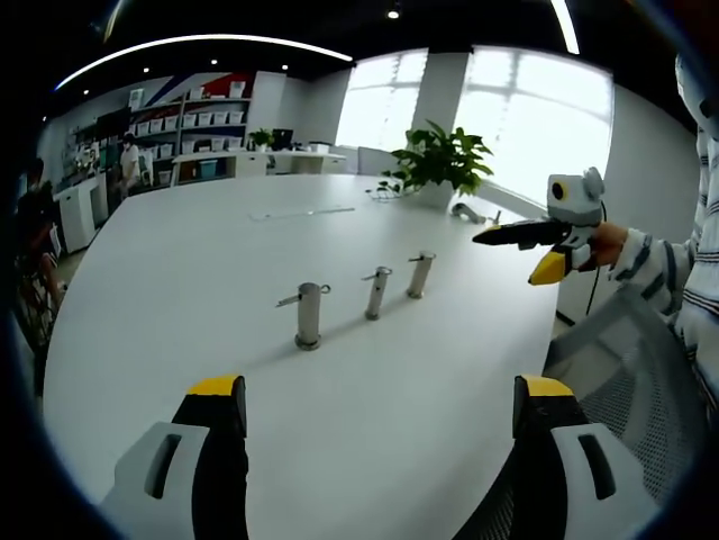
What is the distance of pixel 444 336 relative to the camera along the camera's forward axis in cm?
27.1

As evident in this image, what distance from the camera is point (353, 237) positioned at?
0.477 meters

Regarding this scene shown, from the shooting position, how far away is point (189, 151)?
126.54 inches

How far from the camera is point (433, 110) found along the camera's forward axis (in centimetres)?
240.7

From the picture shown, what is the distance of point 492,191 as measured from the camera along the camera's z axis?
2.175 m

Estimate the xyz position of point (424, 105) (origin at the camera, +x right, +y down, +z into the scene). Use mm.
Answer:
(642, -2199, 2464)

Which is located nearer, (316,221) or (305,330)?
(305,330)

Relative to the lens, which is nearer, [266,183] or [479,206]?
[266,183]

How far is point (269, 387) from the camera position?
6.71 inches

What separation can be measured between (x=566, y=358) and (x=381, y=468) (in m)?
0.314

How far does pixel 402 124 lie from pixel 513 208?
1.999 m

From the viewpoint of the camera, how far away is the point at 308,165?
3228 mm

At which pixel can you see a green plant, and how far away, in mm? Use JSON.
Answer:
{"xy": [444, 162], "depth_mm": 828}

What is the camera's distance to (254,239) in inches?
15.53

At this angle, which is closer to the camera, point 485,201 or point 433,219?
point 433,219

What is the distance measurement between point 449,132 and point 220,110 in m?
4.567

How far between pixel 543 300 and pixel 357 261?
0.393 meters

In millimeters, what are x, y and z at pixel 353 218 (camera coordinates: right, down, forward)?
(-54, -141, 589)
